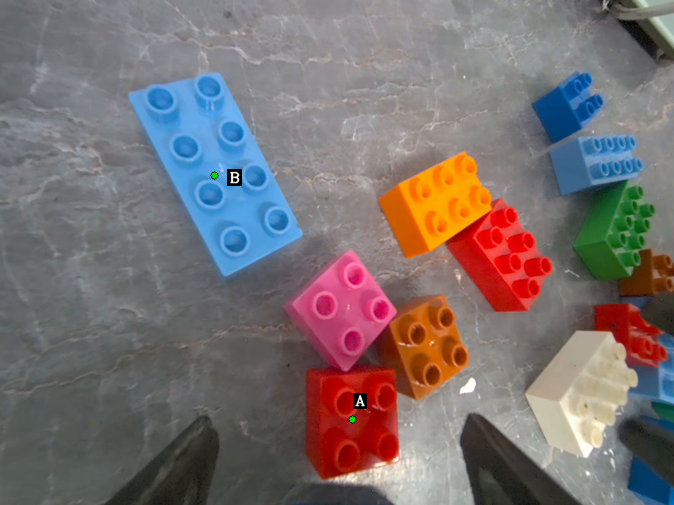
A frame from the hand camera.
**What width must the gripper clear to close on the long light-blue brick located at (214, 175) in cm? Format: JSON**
{"result_cm": 3.1}

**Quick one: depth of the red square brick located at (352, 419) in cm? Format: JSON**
{"result_cm": 10.4}

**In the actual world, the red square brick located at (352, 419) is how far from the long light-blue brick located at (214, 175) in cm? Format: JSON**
{"result_cm": 9.4}

